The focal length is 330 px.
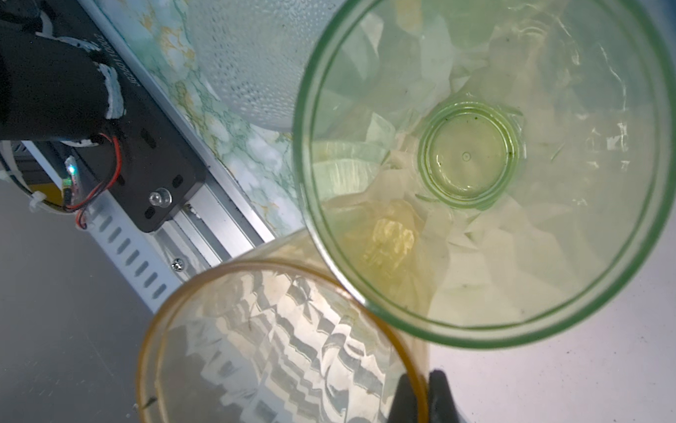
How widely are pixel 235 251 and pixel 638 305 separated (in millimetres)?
281

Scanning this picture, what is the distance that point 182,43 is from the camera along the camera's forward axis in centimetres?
26.6

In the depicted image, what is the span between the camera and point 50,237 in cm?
34.6

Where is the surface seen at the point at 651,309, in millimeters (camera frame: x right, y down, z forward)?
(191, 58, 167)

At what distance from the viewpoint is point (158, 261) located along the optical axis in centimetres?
30.8

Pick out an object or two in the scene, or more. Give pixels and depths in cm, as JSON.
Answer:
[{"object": "green light", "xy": [69, 176], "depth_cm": 32.0}]

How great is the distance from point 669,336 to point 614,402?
0.178 ft

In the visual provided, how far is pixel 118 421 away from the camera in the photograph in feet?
1.163

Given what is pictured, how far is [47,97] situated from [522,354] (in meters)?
0.335

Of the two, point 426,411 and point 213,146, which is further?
point 213,146

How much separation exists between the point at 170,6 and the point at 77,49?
0.064 m

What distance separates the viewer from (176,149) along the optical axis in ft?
0.898

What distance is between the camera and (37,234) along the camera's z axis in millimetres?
351

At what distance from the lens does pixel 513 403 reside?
0.212 metres

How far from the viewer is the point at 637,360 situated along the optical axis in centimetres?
17.5

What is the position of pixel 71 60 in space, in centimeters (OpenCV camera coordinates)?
(-16.5, -9.2, 25.8)

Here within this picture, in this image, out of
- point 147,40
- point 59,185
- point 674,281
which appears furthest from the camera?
point 59,185

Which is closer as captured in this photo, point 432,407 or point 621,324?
point 432,407
